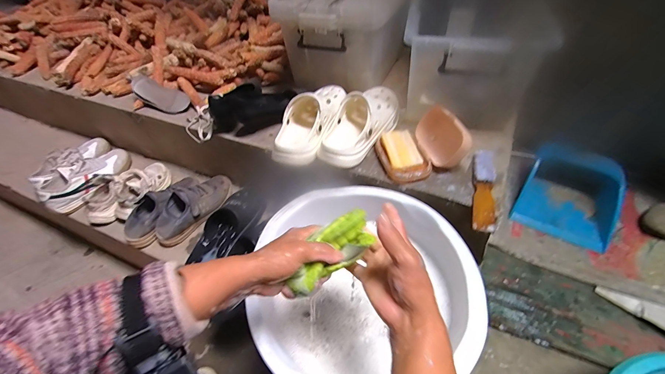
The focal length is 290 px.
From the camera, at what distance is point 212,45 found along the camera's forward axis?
971 mm

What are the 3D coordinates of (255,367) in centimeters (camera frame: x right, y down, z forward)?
(-18.9, 44.4, 72.7)

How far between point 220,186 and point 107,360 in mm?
607

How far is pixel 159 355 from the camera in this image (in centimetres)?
29.2

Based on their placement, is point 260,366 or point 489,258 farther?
point 489,258

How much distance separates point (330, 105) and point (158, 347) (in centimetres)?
57.3

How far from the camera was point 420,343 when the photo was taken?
0.936ft

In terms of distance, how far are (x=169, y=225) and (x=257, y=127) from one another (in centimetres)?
34.6

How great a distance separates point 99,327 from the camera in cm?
25.9

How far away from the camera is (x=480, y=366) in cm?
69.6

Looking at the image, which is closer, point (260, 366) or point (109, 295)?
point (109, 295)

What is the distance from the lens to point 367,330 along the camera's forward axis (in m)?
0.52

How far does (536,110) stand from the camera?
0.87 meters

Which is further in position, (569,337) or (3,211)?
(3,211)

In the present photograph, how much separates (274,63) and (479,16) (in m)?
0.60

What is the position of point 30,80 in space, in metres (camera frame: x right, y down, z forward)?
(-1.137, -0.403, 1.110)

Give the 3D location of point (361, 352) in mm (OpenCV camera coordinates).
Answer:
(48, 276, 491)

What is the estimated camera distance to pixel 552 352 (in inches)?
27.39

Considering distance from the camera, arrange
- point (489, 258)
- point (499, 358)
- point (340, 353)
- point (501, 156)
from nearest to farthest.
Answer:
point (340, 353) < point (501, 156) < point (499, 358) < point (489, 258)

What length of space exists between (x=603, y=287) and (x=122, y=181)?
1.32 meters

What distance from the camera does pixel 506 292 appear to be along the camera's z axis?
30.43 inches

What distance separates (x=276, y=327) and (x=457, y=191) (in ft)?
1.42

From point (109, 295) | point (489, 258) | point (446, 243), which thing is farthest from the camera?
point (489, 258)
